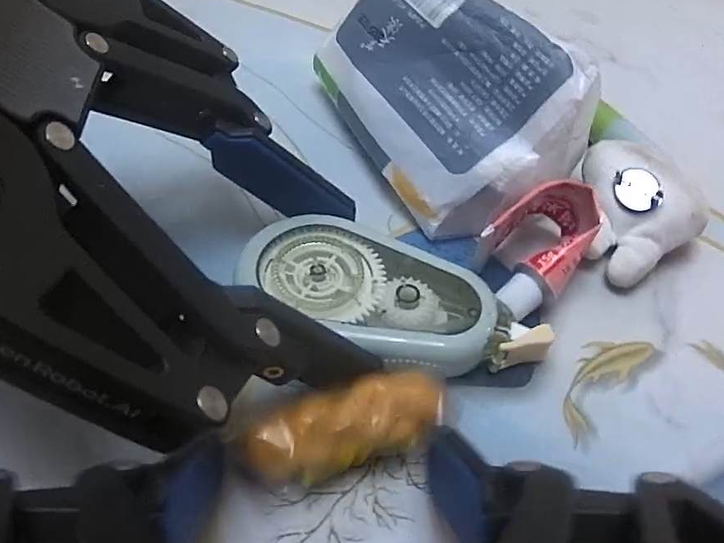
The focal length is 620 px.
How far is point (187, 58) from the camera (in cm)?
17.2
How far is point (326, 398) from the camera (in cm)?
15.6
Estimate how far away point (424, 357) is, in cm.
17.1
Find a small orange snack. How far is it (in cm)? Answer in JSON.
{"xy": [315, 437], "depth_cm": 15.0}
